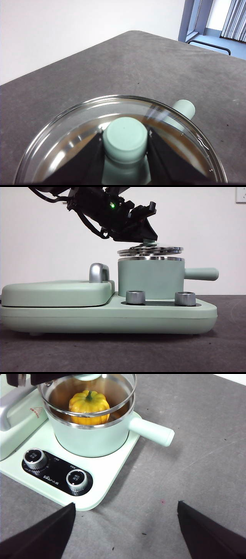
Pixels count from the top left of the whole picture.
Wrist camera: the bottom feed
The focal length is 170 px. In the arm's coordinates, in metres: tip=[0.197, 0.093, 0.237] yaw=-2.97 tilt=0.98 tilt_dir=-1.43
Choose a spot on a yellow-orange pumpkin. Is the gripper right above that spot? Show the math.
Yellow-orange pumpkin: at (88, 406)
Where the gripper would land: (120, 554)
Gap right in the image ~ -0.069 m
Gap up in the image ~ 0.235 m
Image right, in the arm's axes = (cos(yaw), sin(yaw)) = (cos(-2.97), sin(-2.97)) = (-0.985, -0.171)
Image up, in the arm's axes = (-sin(yaw), cos(yaw)) = (0.171, -0.985)
Move = gap right * image right + gap up * image up = -0.069 * (-0.985, -0.171) + 0.235 * (0.171, -0.985) = (0.108, -0.220) m
Target = tip + move = (0.197, 0.093) + (0.108, -0.220) = (0.305, -0.127) m
Length of the move = sqrt(0.108**2 + (-0.220)**2) = 0.245 m
Lined up (within 0.02 m)? 0.245 >= 0.02, so no
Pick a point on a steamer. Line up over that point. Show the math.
Steamer: at (91, 435)
Where the gripper would land: (120, 554)
Gap right in the image ~ -0.052 m
Gap up in the image ~ 0.152 m
Image right, in the arm's axes = (cos(yaw), sin(yaw)) = (cos(-2.97), sin(-2.97)) = (-0.985, -0.171)
Image up, in the arm's axes = (-sin(yaw), cos(yaw)) = (0.171, -0.985)
Move = gap right * image right + gap up * image up = -0.052 * (-0.985, -0.171) + 0.152 * (0.171, -0.985) = (0.077, -0.141) m
Target = tip + move = (0.197, 0.093) + (0.077, -0.141) = (0.274, -0.048) m
Length of the move = sqrt(0.077**2 + (-0.141)**2) = 0.161 m
Lined up before the move (within 0.02 m)? 0.161 >= 0.02, so no
